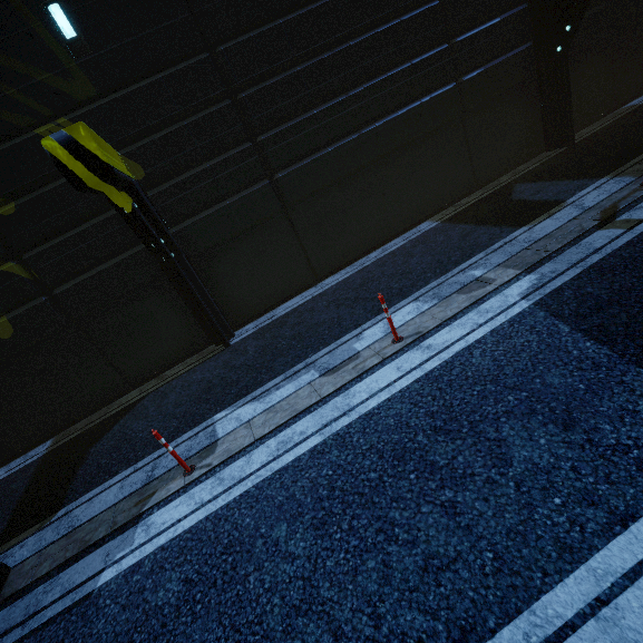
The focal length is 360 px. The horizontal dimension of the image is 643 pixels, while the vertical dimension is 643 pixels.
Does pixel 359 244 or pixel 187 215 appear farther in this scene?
pixel 359 244

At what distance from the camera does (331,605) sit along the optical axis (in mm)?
3176

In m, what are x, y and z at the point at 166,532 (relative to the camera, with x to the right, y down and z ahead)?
(-2.13, 2.90, 4.74)

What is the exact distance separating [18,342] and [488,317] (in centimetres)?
1010

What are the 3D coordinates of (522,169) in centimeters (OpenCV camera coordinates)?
(625, -471, 1145)

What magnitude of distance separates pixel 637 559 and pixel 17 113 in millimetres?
11424

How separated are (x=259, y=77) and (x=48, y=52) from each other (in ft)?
13.8

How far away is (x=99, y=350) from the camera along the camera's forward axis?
30.1 ft

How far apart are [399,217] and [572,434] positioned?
8.53 metres

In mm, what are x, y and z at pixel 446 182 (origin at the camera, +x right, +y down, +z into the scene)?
(3836, -4270, 11246)

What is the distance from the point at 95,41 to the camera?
7434mm

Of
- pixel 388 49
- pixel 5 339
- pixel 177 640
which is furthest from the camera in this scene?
pixel 388 49

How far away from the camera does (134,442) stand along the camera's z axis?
7.14m

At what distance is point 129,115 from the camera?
7.80m

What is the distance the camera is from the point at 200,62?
7991 millimetres

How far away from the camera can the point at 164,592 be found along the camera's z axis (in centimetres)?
398

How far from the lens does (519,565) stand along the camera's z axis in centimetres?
288

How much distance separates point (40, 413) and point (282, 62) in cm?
1055

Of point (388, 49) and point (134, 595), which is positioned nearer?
point (134, 595)

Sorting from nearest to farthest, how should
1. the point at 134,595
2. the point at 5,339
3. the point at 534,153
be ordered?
the point at 134,595, the point at 5,339, the point at 534,153

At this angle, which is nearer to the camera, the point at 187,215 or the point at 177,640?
the point at 177,640

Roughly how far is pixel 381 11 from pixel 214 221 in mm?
6505

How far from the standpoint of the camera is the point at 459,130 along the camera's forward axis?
10.9 m
